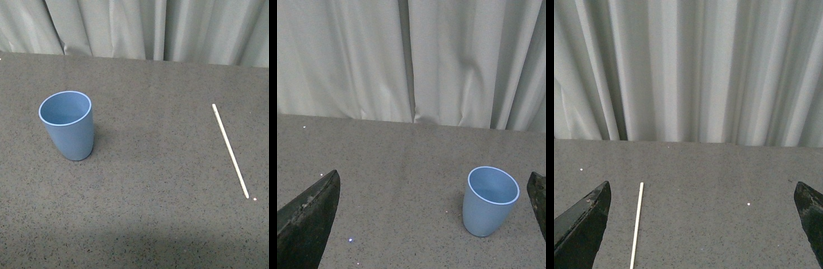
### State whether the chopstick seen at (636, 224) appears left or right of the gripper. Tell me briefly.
Left.

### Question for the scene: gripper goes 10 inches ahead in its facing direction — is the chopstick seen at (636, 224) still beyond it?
nope

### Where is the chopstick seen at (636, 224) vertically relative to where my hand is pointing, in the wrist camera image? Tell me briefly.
Target offset 11.1 inches down.

